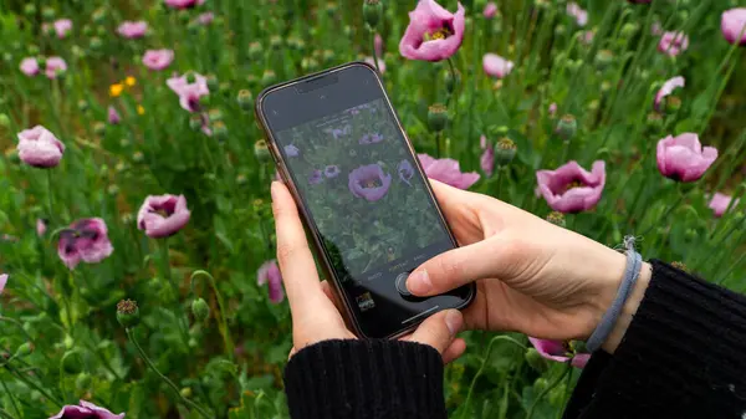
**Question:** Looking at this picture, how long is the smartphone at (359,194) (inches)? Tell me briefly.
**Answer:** About 5.8 inches, I think.

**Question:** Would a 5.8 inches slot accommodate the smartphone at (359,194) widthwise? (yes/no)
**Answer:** yes

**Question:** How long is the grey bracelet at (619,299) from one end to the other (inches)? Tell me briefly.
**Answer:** around 2.4 inches

